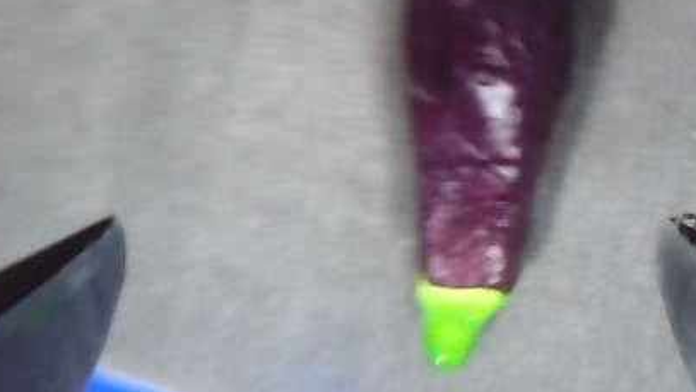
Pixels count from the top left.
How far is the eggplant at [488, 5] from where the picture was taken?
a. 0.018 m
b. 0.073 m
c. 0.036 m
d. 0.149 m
d
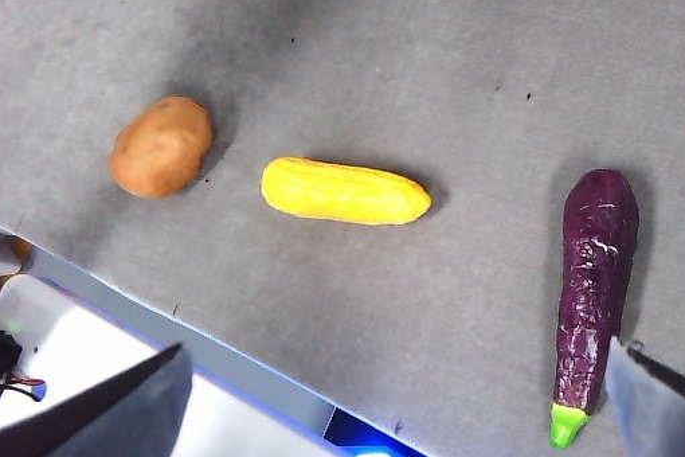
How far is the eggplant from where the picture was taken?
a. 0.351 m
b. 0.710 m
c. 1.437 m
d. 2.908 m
a
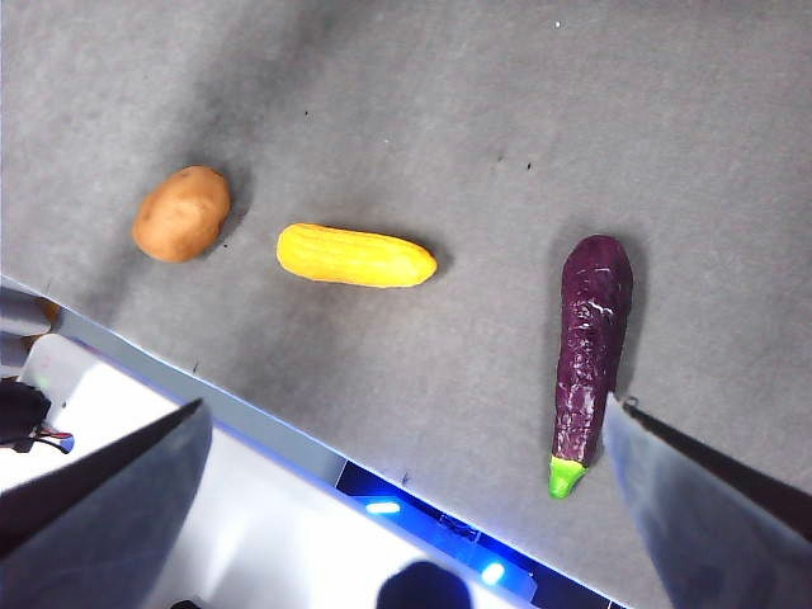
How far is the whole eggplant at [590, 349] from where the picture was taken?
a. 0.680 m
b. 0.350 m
b
